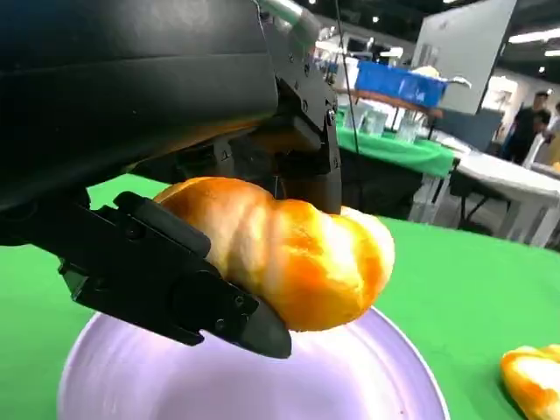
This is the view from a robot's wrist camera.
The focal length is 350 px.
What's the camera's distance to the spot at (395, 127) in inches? 37.8 inches
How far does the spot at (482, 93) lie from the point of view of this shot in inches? 43.3 inches
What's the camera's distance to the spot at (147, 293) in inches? 3.3 inches
